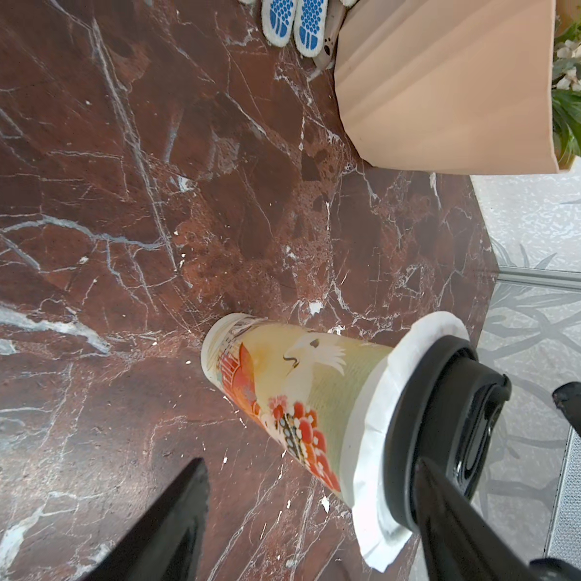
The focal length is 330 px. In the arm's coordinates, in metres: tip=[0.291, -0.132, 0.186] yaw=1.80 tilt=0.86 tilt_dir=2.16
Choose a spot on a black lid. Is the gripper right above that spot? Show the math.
Black lid: pixel (453, 396)
Where the gripper would land: (113, 335)
Offset right in the picture: about 0.072 m
Offset up in the picture: about 0.000 m
Picture right, in the arm's axes = (cos(yaw), sin(yaw)) = (cos(1.80), sin(1.80)) = (-0.227, 0.974)
Picture up, in the arm's axes = (-sin(yaw), cos(yaw)) = (-0.974, -0.227)
Move = offset right * picture right + offset up * picture up = 0.072 * (-0.227, 0.974) + 0.000 * (-0.974, -0.227) = (-0.016, 0.070) m
Target = tip + move = (0.291, -0.132) + (-0.016, 0.070) = (0.275, -0.062) m
Distance to move = sqrt((-0.016)^2 + 0.070^2) = 0.072 m
Lined up (within 0.02 m)? 0.072 >= 0.02, so no
